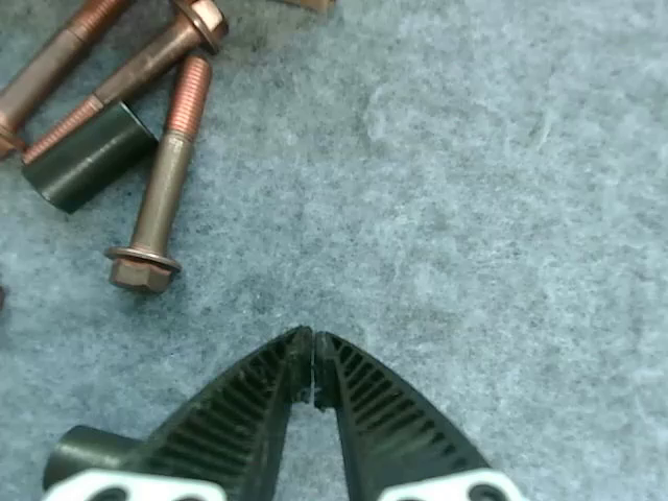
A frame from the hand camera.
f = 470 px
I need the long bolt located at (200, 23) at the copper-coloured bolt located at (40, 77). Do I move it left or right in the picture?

Left.

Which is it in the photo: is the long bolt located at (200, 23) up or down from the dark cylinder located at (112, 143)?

Up.

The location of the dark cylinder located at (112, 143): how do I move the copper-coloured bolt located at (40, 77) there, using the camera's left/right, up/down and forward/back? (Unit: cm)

2.7 cm right, 2.3 cm down and 1.0 cm back.

